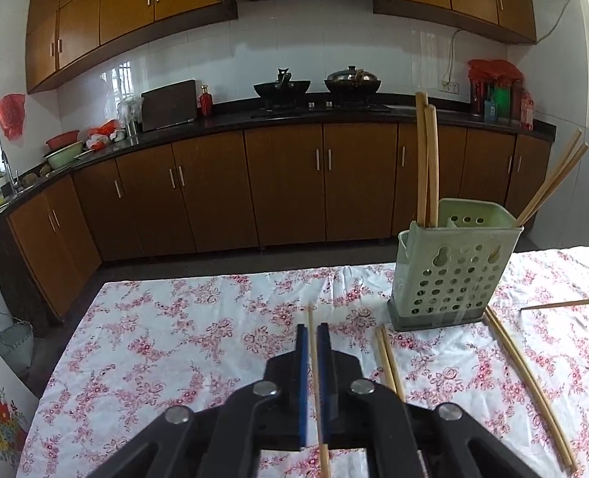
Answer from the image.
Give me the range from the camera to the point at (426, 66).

1.557 metres

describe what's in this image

A dark gripper reaches over a floral-covered table with wooden chopsticks and a pale green perforated holder, with a kitchen of brown cabinets and a dark countertop behind it.

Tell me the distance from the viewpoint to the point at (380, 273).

0.406 metres

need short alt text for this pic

Robot gripper over a floral tablecloth with chopsticks and a green holder in a kitchen.

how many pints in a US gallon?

There are 8 US pints in a US gallon.

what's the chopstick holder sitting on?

It's on a surface covered with a white cloth with a reddish-pink floral print.

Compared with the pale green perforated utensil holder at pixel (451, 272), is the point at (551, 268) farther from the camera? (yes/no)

yes

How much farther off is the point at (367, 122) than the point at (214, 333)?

0.936 metres

